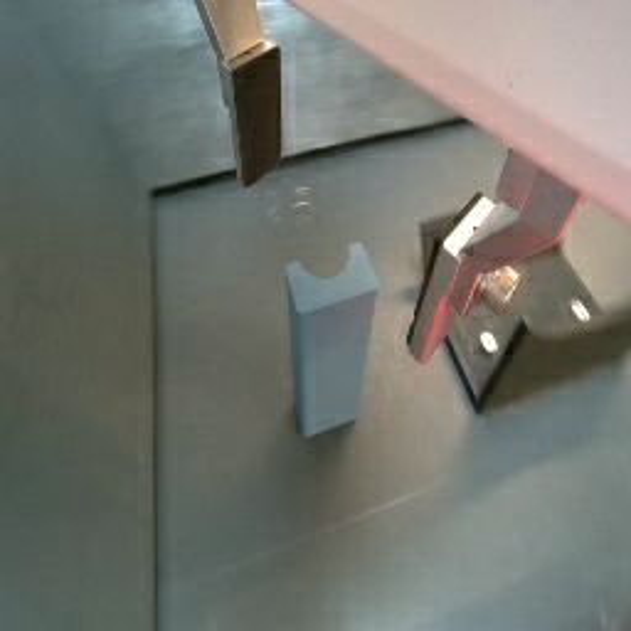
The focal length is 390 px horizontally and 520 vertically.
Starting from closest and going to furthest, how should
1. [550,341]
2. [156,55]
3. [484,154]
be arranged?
1. [550,341]
2. [156,55]
3. [484,154]

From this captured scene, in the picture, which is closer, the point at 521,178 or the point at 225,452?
the point at 521,178

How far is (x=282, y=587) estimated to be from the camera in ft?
0.688

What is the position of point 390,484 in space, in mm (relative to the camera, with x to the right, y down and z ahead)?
(50, 76, 235)

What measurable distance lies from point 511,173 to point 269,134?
0.255 ft

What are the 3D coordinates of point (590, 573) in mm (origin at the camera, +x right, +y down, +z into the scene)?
(156, 106, 211)

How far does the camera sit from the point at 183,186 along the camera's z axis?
356 millimetres

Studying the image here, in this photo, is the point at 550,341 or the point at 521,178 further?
the point at 550,341

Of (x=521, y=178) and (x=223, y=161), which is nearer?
(x=521, y=178)

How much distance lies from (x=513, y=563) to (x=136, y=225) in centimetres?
31.6

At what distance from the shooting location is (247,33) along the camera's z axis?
4.54 inches

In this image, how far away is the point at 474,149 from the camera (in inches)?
15.08

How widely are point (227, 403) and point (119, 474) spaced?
0.238 ft

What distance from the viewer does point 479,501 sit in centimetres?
22.9

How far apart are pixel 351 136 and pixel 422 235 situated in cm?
12.8

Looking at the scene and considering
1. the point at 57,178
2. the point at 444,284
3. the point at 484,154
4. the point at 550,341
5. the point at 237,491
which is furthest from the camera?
the point at 484,154

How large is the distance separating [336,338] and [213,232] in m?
0.184

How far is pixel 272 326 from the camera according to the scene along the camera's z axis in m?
0.288

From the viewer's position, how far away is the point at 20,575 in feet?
0.536

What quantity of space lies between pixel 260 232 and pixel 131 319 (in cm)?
11.8

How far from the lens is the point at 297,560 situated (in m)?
0.216

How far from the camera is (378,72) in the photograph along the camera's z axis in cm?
37.0

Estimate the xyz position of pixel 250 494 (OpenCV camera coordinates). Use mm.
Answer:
(-35, 80, 233)
